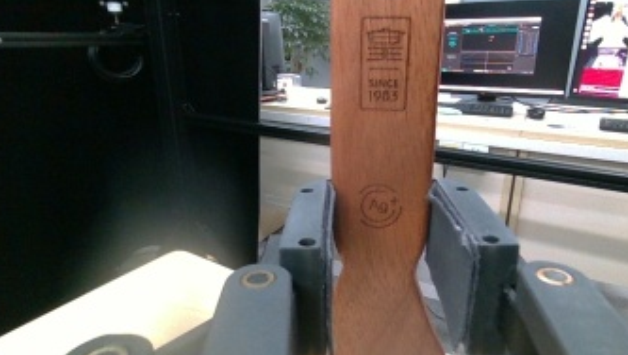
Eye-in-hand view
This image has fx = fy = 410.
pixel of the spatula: 383,104
